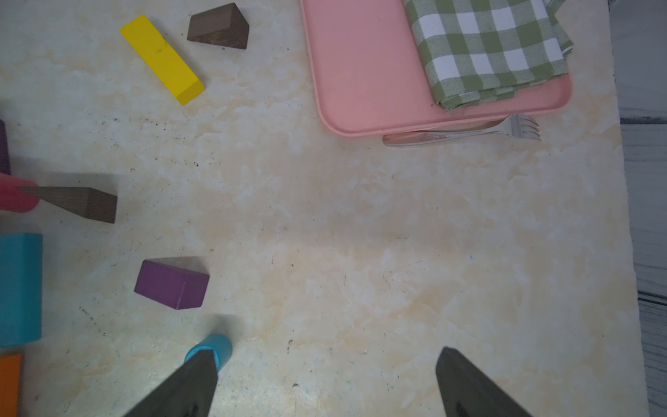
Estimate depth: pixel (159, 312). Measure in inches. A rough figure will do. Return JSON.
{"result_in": 9}

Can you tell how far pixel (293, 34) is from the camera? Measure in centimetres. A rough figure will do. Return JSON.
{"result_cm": 27}

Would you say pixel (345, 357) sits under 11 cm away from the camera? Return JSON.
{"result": false}

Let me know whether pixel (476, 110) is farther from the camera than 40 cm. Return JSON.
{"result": false}

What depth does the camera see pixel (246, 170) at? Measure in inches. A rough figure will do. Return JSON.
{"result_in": 10}

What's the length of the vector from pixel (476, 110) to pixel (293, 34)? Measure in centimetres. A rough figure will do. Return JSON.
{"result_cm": 23}

